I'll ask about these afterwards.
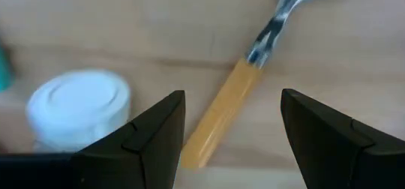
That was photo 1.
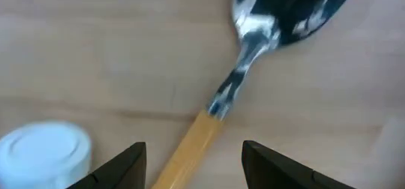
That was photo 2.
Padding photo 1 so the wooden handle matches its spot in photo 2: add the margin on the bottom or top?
top
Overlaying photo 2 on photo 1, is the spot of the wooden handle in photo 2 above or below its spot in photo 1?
below
